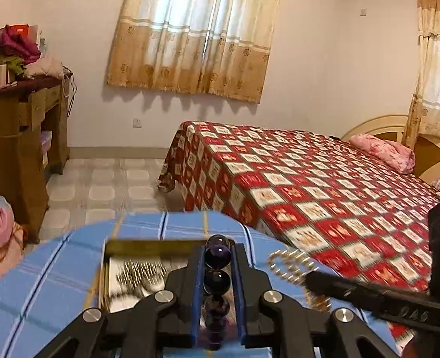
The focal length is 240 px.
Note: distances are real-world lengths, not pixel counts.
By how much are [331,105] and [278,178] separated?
2330 mm

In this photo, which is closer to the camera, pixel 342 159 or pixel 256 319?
pixel 256 319

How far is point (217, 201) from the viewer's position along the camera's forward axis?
0.887 m

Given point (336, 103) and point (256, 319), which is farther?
point (336, 103)

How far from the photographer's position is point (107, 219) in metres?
1.314

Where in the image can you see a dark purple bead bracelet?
[217,281]

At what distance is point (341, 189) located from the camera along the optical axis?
835 millimetres

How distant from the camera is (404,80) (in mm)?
1645

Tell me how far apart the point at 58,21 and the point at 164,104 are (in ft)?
4.361

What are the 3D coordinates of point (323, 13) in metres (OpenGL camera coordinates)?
(1.255, 2.012, -2.136)

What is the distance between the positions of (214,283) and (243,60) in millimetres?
2331

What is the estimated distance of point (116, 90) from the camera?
1852 millimetres

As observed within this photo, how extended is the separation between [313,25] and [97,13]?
2273mm

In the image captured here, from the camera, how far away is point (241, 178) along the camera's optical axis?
75.2cm

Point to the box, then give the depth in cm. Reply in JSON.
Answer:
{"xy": [144, 267], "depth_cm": 32.5}

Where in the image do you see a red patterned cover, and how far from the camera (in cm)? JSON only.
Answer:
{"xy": [309, 186], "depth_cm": 76.3}

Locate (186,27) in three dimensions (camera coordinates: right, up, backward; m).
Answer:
(-0.289, 1.333, -1.764)

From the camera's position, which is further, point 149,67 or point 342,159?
point 149,67

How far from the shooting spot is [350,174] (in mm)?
1064

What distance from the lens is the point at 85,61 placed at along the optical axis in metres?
1.614
